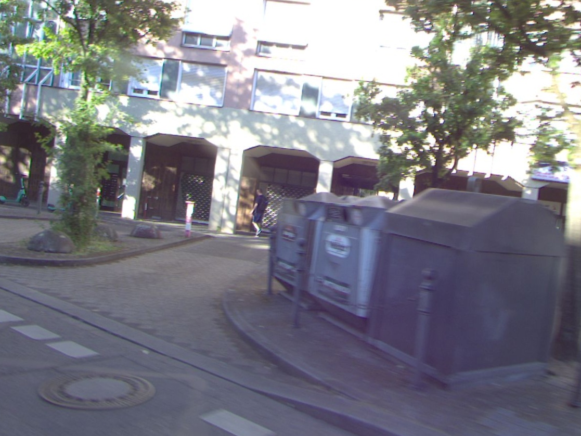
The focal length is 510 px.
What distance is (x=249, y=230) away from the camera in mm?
22763

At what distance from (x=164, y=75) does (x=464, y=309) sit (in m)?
18.8

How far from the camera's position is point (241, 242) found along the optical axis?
59.7 ft

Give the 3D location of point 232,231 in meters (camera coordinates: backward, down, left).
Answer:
(-20.33, 0.50, 2.22)

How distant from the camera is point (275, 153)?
22.0 m

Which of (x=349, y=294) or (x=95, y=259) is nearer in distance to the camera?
(x=349, y=294)

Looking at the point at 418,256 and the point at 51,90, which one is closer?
the point at 418,256

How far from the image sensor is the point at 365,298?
571cm

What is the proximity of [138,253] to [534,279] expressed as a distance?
883 cm

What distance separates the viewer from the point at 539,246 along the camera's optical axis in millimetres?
4881

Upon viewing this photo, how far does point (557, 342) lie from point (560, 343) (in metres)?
0.06

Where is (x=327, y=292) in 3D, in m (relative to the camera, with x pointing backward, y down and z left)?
(-5.74, 0.80, -0.42)

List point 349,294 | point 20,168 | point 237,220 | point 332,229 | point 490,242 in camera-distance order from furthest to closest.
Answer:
point 20,168, point 237,220, point 332,229, point 349,294, point 490,242

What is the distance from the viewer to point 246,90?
20240 mm

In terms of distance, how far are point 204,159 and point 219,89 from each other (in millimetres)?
3846

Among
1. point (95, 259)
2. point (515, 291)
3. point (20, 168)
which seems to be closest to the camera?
point (515, 291)

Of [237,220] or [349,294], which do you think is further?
[237,220]

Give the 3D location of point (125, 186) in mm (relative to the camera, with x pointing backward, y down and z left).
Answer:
(-24711, -1424, 7561)

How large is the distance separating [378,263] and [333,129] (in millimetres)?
14597

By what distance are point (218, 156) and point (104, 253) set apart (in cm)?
1014

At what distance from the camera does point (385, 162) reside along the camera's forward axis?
45.3 ft

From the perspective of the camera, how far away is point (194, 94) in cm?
2080

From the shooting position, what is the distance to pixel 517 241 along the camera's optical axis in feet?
15.6
